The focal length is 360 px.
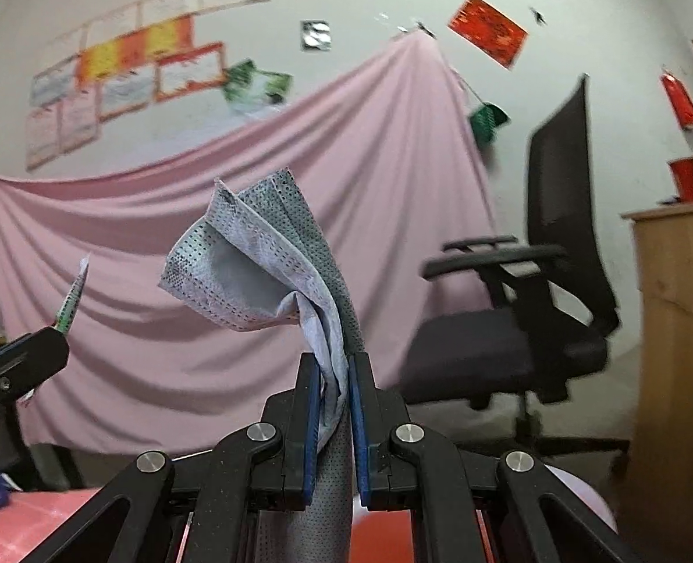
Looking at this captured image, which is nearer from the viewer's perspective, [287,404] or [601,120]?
[287,404]

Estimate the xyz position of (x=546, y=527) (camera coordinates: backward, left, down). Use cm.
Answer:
(-4.7, -3.8, 4.6)

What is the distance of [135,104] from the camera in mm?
1010

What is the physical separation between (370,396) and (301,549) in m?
0.055

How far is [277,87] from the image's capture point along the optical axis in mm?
1074

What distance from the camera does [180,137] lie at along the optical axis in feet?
3.408

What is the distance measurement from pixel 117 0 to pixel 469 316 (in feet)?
6.198

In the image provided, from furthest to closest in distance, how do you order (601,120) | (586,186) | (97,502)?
1. (601,120)
2. (586,186)
3. (97,502)

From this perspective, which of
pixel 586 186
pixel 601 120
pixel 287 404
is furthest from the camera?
pixel 601 120

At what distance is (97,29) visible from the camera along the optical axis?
96.0 cm

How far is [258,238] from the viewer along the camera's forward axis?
105 mm

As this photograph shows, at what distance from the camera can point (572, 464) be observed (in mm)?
787

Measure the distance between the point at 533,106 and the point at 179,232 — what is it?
1415mm

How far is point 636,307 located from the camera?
1.280m

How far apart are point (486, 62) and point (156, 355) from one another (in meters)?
1.612

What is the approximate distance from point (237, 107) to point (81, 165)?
0.622m

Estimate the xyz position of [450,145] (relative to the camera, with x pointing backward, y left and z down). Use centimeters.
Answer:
(-108.6, -34.5, -44.5)

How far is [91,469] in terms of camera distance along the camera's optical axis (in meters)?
1.005

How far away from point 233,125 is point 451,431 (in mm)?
1303

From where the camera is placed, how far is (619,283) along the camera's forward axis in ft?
4.143

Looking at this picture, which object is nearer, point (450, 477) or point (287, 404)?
point (450, 477)

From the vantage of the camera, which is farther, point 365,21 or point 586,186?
point 365,21

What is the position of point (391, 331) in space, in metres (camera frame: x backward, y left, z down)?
(-1.083, -0.139, 0.152)
